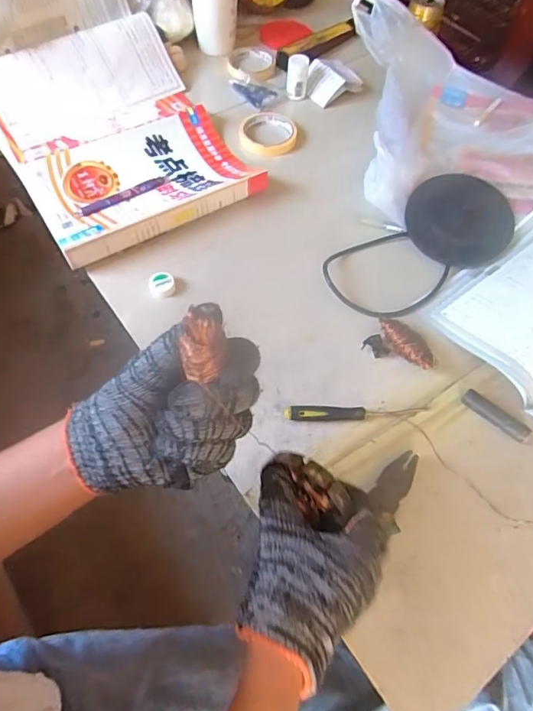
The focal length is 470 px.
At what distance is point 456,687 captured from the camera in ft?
1.276

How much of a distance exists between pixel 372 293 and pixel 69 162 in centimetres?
48.3

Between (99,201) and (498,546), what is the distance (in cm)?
65.4

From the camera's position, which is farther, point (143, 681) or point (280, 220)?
point (280, 220)

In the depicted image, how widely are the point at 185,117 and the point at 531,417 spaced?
65.0 cm

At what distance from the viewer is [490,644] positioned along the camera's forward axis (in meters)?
0.408

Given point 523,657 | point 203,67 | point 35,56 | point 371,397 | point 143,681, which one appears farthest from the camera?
point 203,67

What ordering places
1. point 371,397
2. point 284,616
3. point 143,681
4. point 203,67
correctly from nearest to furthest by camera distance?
point 284,616, point 143,681, point 371,397, point 203,67

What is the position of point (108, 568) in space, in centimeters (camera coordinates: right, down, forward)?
(-29.0, 39.2, 86.3)

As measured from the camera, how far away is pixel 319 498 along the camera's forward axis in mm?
343

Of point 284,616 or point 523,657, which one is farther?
point 523,657

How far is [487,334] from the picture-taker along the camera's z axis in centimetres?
55.9

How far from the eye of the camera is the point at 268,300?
589 millimetres

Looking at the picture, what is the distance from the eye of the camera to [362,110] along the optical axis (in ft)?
2.561

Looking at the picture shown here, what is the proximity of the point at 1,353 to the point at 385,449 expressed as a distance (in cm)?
95.4

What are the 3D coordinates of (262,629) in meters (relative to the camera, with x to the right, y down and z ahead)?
(-0.002, 0.173, 0.294)

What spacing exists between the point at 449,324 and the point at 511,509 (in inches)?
8.64

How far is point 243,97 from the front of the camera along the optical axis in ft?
2.656

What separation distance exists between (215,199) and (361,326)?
0.269 meters

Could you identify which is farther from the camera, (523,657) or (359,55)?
(359,55)

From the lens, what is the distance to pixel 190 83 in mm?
846

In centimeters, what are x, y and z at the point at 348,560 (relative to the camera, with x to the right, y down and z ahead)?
(5.6, 13.9, 31.6)

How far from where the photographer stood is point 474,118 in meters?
0.755
